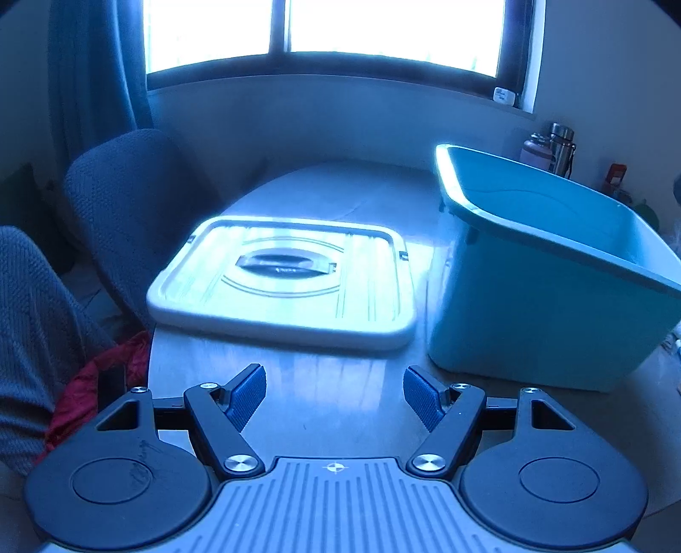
Input: Tell me by how much pixel x=227, y=157 is farther from the camera than pixel x=301, y=295. In mm, please. Tell me briefly.
Output: Something like 512 millimeters.
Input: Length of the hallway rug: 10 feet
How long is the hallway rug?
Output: The hallway rug is 10 feet long.
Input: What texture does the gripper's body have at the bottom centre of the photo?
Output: It has raised ridges running along it.
Input: Which is closer to where the photo was taken from, the teal bin at x=549, y=272 or pixel x=202, y=360? Tell me briefly.
Output: Going with the teal bin at x=549, y=272.
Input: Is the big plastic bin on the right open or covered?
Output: Open, with no lid on
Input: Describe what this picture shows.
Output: A two-fingered gripper faces a table by a window, with a light-coloured lid lying next to a blue-green plastic bin, and chairs to the left.
Input: Depth to pixel x=304, y=59, please. In mm, please. Answer in a sentence.
Output: The depth is 765 millimeters.
Input: How far is the grey chair at x=132, y=204 from me, looking through this camera? In mm, please. Answer in a sentence.
Output: Its depth is about 653 millimeters.
